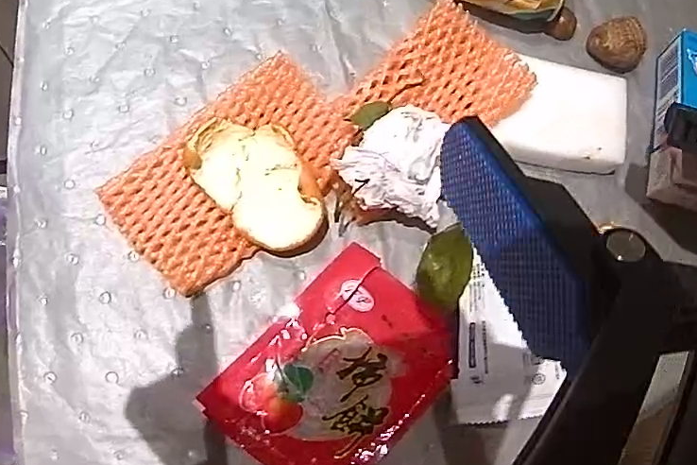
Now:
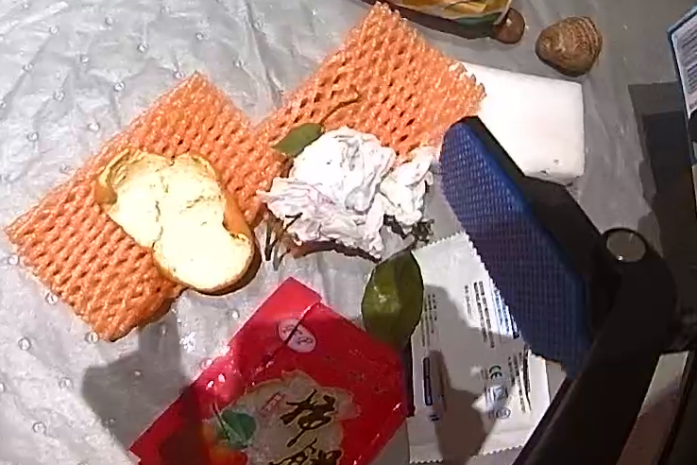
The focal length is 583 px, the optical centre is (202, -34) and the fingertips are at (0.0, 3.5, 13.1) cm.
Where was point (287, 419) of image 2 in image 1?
[342, 375]
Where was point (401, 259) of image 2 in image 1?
[453, 232]
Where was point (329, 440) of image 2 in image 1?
[378, 398]
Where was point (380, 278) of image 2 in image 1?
[434, 247]
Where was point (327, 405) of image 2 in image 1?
[380, 363]
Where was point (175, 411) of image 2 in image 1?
[240, 364]
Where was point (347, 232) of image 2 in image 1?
[408, 199]
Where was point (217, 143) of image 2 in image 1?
[295, 116]
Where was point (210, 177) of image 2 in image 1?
[287, 146]
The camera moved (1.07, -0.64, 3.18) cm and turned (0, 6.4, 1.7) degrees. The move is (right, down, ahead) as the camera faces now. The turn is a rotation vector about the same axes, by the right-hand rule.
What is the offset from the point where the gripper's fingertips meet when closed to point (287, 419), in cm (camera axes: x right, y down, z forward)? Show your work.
Match in image 1: (342, 375)
Lens distortion: too large to triangulate
Estimated depth ~ 20.0 cm
Right of the camera ~ 3.8 cm
Down from the camera ~ 20.3 cm
Offset = (right, down, depth) - fingertips = (3.8, 20.3, 20.0) - (0.0, 3.5, 13.1) = (3.8, 16.8, 6.9) cm
Between the fingers? no
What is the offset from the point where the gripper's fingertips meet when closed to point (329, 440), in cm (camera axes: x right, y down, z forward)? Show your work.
Match in image 1: (378, 398)
Lens distortion: too large to triangulate
Estimated depth ~ 19.3 cm
Right of the camera ~ 5.7 cm
Down from the camera ~ 21.4 cm
Offset = (right, down, depth) - fingertips = (5.7, 21.4, 19.3) - (0.0, 3.5, 13.1) = (5.7, 17.9, 6.2) cm
Between the fingers? no
